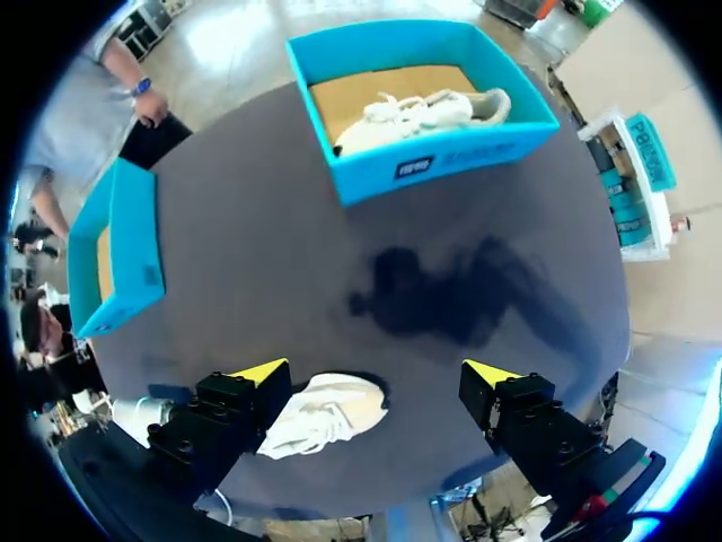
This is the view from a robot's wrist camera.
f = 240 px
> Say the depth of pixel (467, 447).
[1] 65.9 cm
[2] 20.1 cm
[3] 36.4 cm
3
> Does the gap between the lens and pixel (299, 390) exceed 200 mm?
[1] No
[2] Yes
2
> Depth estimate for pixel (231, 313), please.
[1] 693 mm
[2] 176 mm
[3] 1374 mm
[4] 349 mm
4
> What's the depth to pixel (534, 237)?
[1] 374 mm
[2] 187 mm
1
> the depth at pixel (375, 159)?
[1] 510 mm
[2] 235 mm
2
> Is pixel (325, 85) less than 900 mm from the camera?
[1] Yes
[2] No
1
